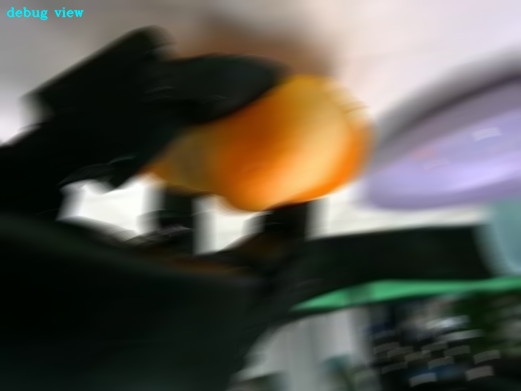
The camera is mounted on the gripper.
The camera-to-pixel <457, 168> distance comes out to 269 mm.
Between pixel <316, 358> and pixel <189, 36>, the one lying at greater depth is pixel <316, 358>.
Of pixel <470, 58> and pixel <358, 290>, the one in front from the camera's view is pixel <470, 58>.
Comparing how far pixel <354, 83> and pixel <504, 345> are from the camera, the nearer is pixel <354, 83>.
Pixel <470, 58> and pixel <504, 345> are 4680 mm apart.
